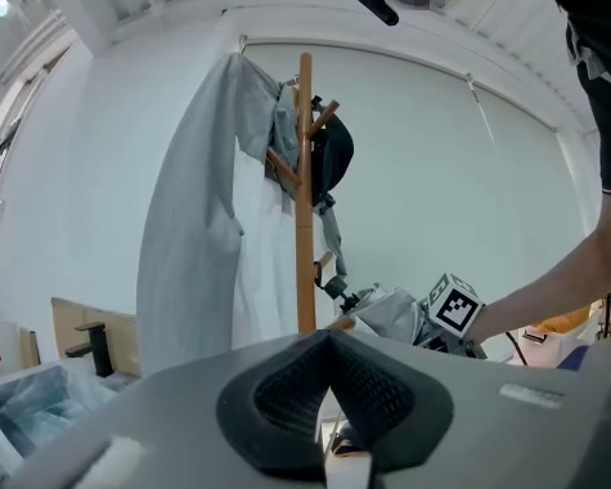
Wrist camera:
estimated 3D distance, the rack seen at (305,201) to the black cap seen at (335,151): 4.4 inches.
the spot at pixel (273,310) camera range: 13.5 inches.
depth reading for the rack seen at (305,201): 14.1 inches.
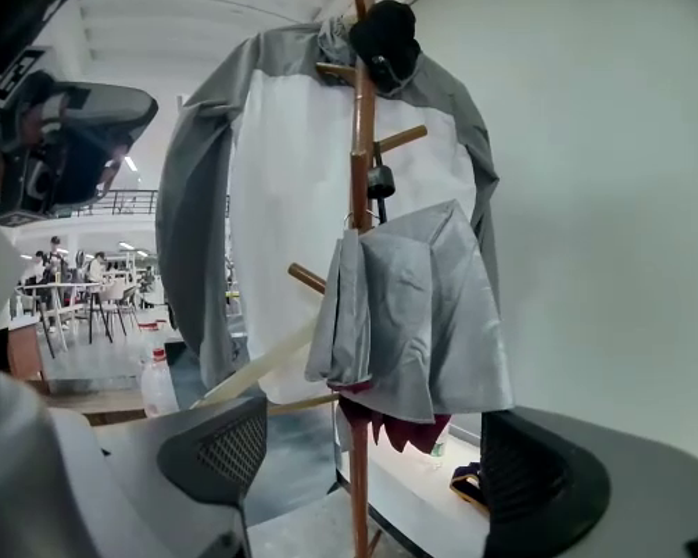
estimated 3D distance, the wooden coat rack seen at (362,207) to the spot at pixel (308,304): 5.8 inches.
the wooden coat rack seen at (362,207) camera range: 9.6 inches.
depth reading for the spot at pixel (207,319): 10.3 inches.
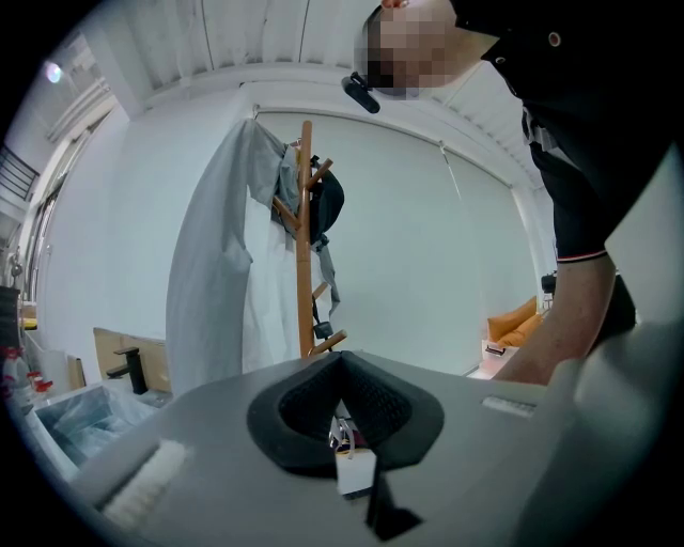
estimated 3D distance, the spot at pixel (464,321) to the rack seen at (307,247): 48.0 inches.
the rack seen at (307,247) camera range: 14.2 inches.
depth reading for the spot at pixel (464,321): 38.5 inches.
